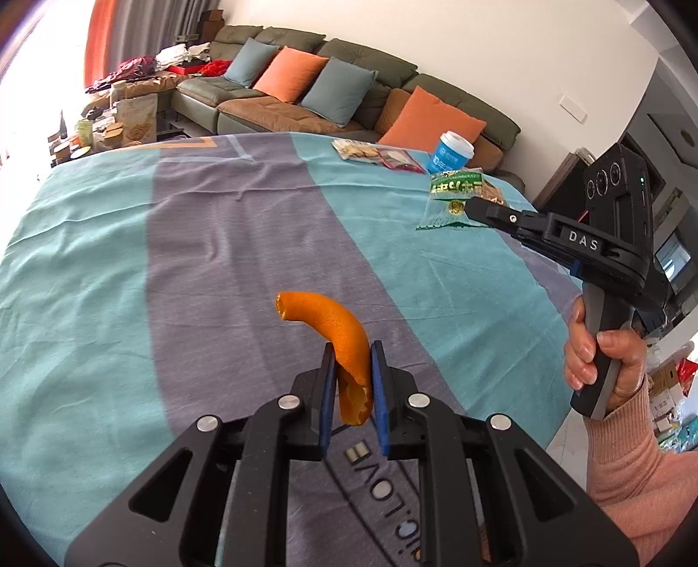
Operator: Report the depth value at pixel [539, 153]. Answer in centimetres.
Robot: 121.6
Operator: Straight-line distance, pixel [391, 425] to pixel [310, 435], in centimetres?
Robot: 2.4
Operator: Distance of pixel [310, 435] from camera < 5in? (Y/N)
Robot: Y.
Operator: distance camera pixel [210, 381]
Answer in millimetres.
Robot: 119
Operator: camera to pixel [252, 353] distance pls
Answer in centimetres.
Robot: 13.9
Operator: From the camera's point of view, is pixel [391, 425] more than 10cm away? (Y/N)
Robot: N.
